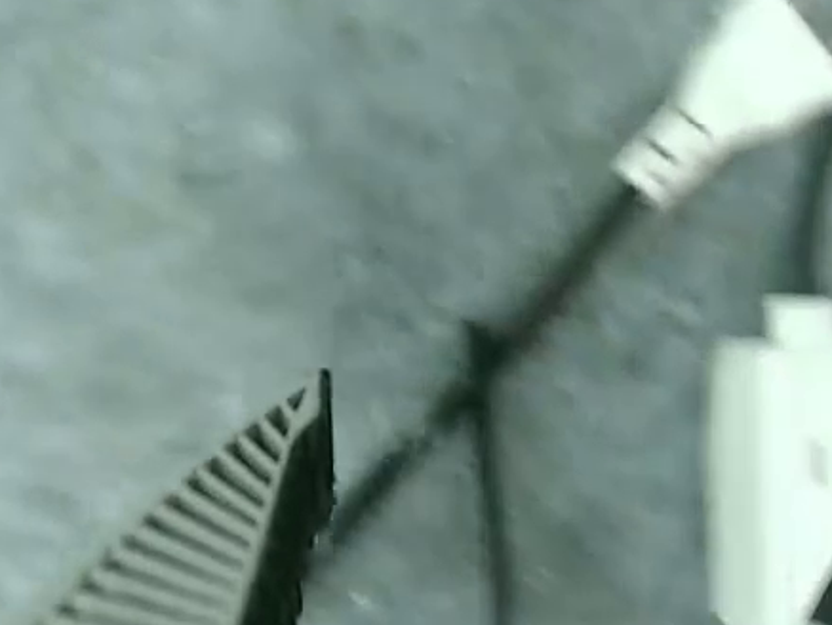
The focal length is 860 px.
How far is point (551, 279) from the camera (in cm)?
14.8
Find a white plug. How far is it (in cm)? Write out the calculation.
Location: (760, 79)
Edges: (626, 180), (811, 31)
Apparent size = √((811 - 626)² + (180 - 31)²) = 238 px
Actual size ≈ 3.9 cm
Depth = focal length × actual size / apparent size = 860 × 3.9 / 238 = 14.1 cm
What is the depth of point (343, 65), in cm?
14.6
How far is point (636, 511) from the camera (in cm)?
15.3
